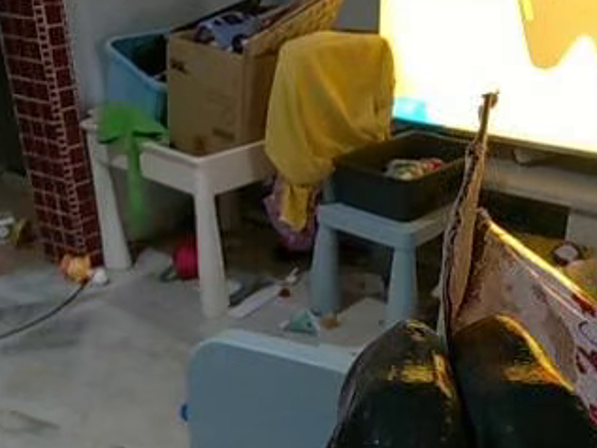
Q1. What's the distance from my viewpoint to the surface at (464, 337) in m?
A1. 0.087 m

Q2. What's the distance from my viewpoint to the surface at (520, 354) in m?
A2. 0.078 m

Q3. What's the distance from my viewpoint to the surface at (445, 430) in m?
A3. 0.065 m

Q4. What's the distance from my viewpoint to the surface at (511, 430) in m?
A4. 0.066 m

